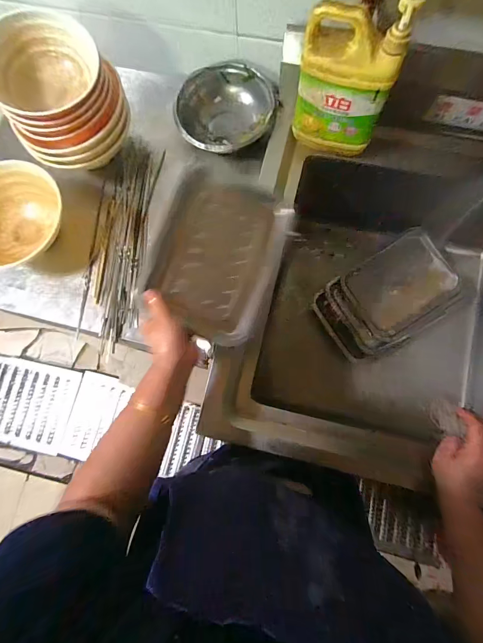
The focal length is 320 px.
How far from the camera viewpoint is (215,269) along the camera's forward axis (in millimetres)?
532

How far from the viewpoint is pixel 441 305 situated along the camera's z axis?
0.792 m

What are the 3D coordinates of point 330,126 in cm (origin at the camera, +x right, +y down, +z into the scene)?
(16.4, -35.9, 59.6)

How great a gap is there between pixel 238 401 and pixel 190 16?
3.003 feet

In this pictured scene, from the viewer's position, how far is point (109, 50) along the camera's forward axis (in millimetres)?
765

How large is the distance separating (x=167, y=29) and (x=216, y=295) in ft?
2.301

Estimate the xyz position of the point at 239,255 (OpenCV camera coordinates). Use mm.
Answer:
(-4, -108, 530)

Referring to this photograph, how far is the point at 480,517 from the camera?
456mm

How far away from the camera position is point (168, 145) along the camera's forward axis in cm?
74.8

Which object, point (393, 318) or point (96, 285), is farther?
point (393, 318)

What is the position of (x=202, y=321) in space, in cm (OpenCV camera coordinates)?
(-6.5, 0.0, 53.3)

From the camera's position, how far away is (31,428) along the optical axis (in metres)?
1.531

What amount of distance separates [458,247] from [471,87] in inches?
18.53

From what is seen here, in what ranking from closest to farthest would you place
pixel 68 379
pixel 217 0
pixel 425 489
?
pixel 425 489, pixel 217 0, pixel 68 379

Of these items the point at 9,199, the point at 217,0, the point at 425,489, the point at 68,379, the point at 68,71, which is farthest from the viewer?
the point at 68,379

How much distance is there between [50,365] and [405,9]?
1731 millimetres

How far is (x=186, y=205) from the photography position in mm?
511

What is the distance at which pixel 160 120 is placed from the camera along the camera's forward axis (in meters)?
0.768

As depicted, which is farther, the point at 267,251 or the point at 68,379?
the point at 68,379

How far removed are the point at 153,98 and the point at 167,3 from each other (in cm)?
22.7

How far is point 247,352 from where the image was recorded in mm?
581

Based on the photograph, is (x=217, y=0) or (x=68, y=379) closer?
(x=217, y=0)

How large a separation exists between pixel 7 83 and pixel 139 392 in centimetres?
59.1
